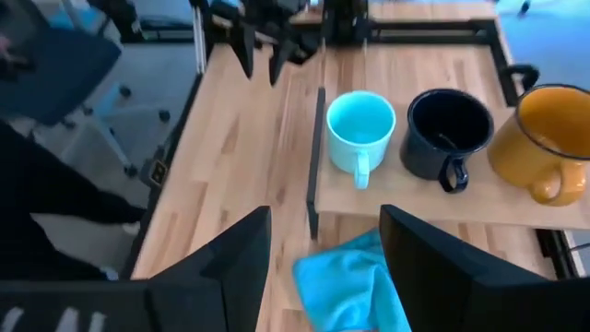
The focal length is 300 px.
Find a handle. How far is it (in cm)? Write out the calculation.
Position in the image: (452, 161)
Opposite edges: (439, 175), (467, 175)
Size in the image = 467 - 439 = 28 px
True size ≈ 3.7 cm
Distance = focal length * true size / size in the image = 300 * 3.7 / 28 = 39.6 cm
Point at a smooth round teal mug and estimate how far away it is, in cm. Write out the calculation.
Position in the image: (361, 113)
Opposite edges: (342, 170), (370, 92)
Size in the image = sqrt((370 - 342)^2 + (170 - 92)^2) = 83 px
True size ≈ 11.3 cm
Distance = focal length * true size / size in the image = 300 * 11.3 / 83 = 40.8 cm
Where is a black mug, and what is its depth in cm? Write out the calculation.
Position in the image: (449, 133)
Opposite edges: (422, 177), (464, 93)
Size in the image = sqrt((464 - 422)^2 + (177 - 93)^2) = 94 px
True size ≈ 12.3 cm
Distance = focal length * true size / size in the image = 300 * 12.3 / 94 = 39.3 cm
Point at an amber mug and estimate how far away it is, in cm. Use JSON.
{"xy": [539, 146], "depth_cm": 33.9}
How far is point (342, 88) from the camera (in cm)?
72.1
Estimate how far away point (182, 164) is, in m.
0.65
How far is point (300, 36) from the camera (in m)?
0.48
